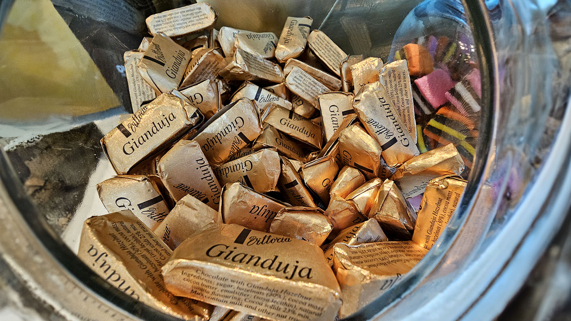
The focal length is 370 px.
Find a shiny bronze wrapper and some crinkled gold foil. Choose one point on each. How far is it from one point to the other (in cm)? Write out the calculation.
Shiny bronze wrapper: pixel (135, 263), depth ~ 8.5 cm
Crinkled gold foil: pixel (149, 131), depth ~ 13.4 cm
Difference across the image ~ 3.7 cm
Depth difference = 13.4 - 8.5 = 4.9 cm
Straight-line distance = sqrt(difference across the image**2 + depth difference**2) = sqrt(3.7**2 + 4.9**2) = 6.1 cm
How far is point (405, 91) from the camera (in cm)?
15.1
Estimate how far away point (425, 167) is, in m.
0.13
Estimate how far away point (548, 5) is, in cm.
7.7
